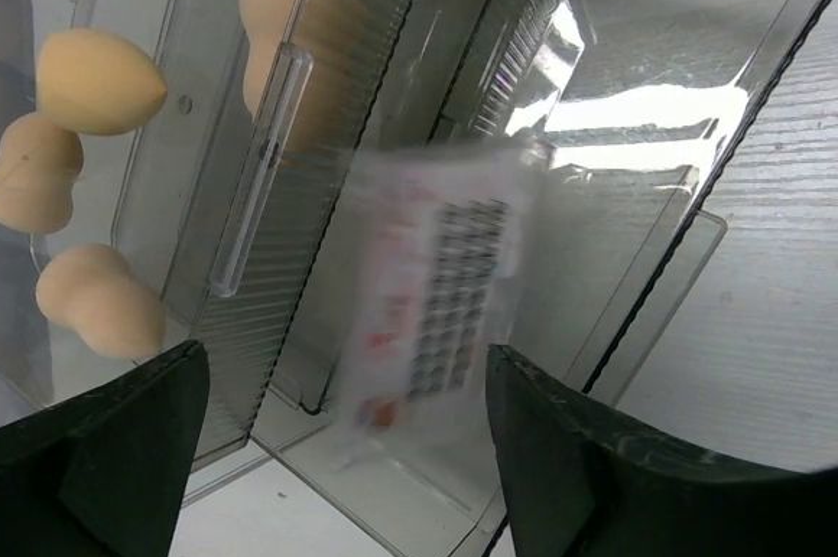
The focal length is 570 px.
Hey, how wide's the sponges? [centimetres]
Answer: I'd put it at 4.9 cm.
please estimate depth for the ribbed drawer
[centimetres]
Answer: Close to 25.2 cm.
Could you work out the distance between the ribbed drawer near (636, 302) and the sponges near (98, 81)? [centimetres]
Answer: Just about 23.9 cm.
What is the depth value of the sponges? [centimetres]
Answer: Maybe 20.9 cm.
